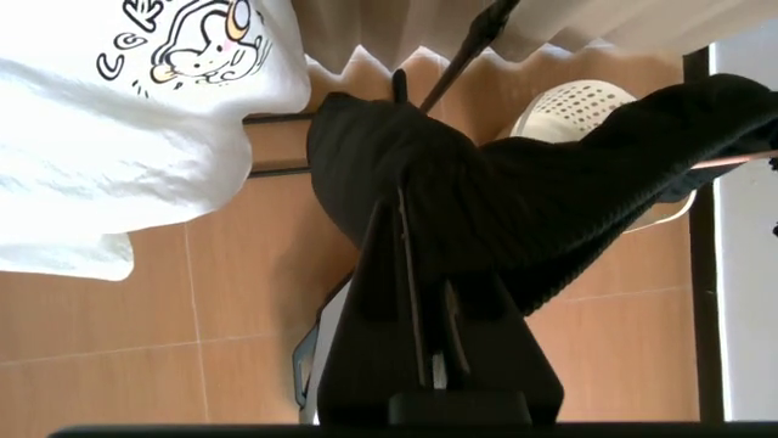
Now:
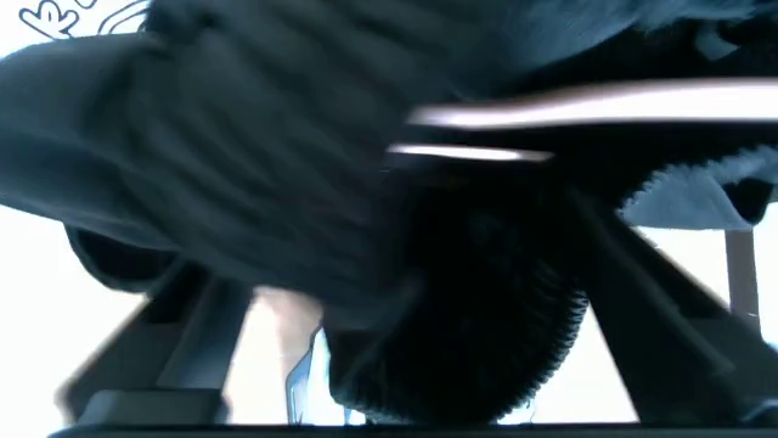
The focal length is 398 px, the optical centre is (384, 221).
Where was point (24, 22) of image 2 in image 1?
[126, 12]
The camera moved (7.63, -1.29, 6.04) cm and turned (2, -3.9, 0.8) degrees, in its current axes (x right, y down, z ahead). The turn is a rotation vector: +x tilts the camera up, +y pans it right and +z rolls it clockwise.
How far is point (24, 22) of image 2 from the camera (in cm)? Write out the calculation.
Same point in image 1: (126, 12)
Lens distortion: small
Corrected for the turn = (126, 12) rotated by (-2, 3.9, -0.8) degrees = (164, 40)
Disparity in x = 164 − 24 = 140 px
Pixels from centre = 164 − 384 = -220 px
Depth = (focal length × move right − pixels from centre × move ahead) ÷ disparity = (398 × 7.63 − (-220) × 6.04) ÷ 140 = (3036.74 − (-1328.8)) ÷ 140 = 4365.54 ÷ 140 = 31.2 cm
